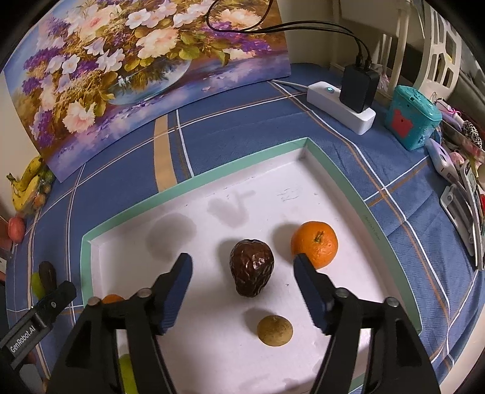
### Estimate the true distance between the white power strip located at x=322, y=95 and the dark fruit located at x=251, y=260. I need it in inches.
~10.6 in

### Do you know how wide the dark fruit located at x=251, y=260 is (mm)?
Probably around 33 mm.

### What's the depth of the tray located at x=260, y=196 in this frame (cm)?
Close to 19.0 cm.

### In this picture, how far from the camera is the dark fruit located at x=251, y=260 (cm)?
Depth: 13.2 cm.

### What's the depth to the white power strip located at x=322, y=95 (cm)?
It's about 23.4 cm away.

